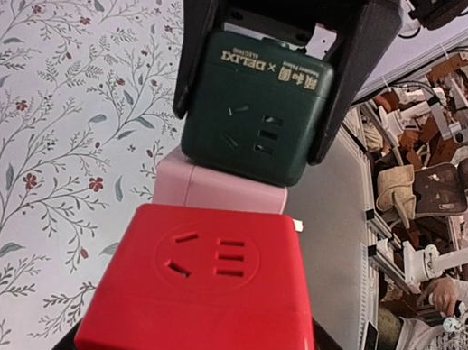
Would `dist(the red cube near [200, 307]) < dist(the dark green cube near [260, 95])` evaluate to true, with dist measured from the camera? Yes
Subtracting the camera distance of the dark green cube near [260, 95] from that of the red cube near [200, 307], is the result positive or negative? Negative
